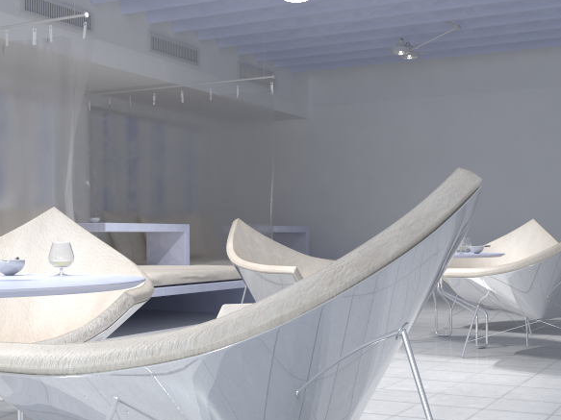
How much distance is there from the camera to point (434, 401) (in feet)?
10.6

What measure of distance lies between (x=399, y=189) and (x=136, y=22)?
11.5 ft

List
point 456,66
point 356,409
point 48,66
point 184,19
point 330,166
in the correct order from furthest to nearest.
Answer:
point 330,166, point 456,66, point 184,19, point 48,66, point 356,409

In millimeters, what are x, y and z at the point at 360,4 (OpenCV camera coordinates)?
(634, -1629, 6755)

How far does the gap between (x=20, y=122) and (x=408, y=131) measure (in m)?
4.86

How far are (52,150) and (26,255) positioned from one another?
2083 mm

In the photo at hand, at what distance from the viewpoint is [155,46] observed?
7400 mm

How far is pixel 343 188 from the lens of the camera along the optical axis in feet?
31.5

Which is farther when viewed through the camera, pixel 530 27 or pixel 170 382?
pixel 530 27

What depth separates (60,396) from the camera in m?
1.36

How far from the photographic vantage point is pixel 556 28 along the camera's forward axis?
24.2 ft

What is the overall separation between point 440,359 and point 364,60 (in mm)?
5260

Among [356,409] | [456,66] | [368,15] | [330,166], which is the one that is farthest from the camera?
[330,166]

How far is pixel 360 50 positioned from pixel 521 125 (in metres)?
1.82

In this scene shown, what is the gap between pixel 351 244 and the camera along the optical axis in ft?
31.3

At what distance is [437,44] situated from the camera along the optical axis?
8261 mm

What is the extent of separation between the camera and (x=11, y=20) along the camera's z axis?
605cm

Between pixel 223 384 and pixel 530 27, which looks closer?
pixel 223 384

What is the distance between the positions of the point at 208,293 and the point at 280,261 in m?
1.85

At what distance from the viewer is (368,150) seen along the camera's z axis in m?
9.47

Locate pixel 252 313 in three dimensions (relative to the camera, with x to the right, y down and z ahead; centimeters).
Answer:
(-4, 15, 126)

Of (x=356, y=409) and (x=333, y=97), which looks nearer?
(x=356, y=409)

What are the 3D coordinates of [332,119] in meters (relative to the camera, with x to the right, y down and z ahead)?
(0.59, -1.03, 9.70)
